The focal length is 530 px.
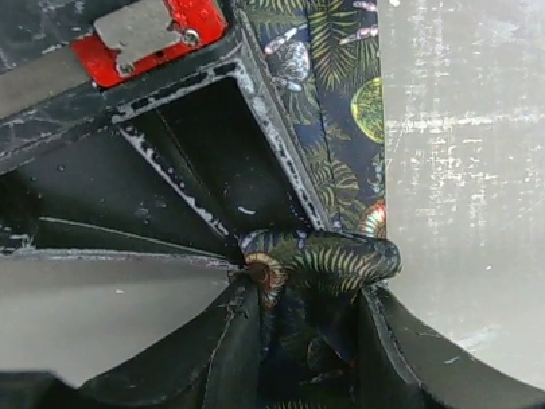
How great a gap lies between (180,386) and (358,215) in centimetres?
8.8

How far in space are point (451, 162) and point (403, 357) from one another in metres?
0.083

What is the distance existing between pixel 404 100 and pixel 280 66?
0.127 ft

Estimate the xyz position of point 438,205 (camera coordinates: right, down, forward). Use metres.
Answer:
(0.049, 0.000, 0.154)

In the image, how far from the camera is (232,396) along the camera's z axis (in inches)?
3.46

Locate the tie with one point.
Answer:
(324, 96)

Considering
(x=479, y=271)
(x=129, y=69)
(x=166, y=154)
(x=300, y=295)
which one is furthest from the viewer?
(x=479, y=271)

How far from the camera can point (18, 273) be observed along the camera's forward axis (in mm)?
165

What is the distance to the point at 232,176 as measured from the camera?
11.5 centimetres

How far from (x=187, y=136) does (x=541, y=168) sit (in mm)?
106

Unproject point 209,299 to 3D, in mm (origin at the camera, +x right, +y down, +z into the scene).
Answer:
(-19, 29, 162)

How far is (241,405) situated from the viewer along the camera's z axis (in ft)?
0.305

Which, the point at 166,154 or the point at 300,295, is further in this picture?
the point at 300,295

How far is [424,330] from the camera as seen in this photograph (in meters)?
0.098

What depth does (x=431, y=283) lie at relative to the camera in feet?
0.515

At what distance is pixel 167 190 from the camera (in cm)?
11.4

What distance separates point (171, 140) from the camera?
0.104m

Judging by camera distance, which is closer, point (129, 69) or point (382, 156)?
point (129, 69)
